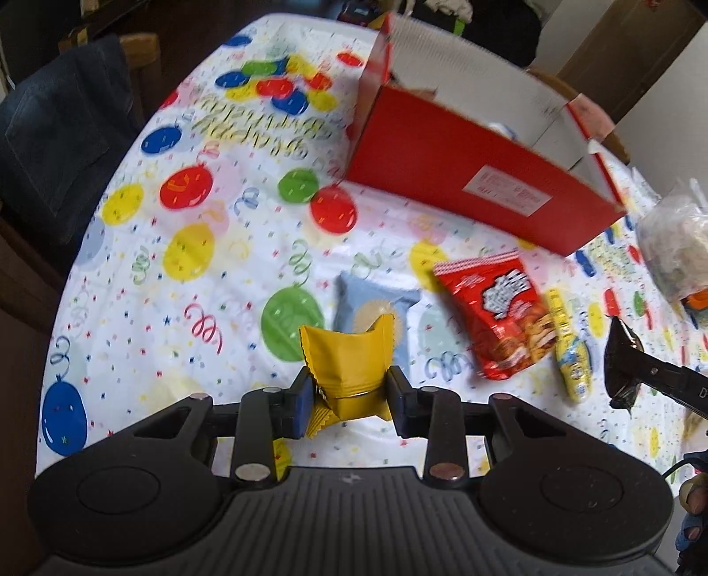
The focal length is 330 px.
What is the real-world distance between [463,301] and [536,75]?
853mm

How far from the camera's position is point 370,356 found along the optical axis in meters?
0.145

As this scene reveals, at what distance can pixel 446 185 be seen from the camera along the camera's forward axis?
27.4cm

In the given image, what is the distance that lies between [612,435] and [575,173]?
0.323m

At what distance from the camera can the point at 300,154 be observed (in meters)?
0.290

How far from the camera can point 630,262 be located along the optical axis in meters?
0.408

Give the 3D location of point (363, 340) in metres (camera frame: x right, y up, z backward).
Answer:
(0.006, -0.020, -0.146)

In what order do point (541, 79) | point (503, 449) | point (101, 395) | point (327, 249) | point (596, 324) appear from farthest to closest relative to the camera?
point (541, 79) → point (596, 324) → point (327, 249) → point (101, 395) → point (503, 449)

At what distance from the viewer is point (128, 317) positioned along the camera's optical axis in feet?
0.638

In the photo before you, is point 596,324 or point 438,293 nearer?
point 438,293

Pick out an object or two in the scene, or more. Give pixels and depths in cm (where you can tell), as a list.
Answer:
- small yellow packet [569,350]: 27.6 cm
- light blue packet [372,310]
- red chips bag [505,319]: 23.9 cm
- yellow snack packet [348,359]: 14.1 cm
- red open box [482,177]: 25.7 cm

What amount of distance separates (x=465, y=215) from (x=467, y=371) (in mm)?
153

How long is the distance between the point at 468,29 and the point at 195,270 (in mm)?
2029

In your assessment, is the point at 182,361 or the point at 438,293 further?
the point at 438,293

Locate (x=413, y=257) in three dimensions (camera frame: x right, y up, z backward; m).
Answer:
(0.053, 0.032, -0.276)

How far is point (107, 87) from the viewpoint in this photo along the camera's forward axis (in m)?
0.304

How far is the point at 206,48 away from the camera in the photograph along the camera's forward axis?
148.7 cm

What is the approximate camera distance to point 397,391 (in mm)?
120
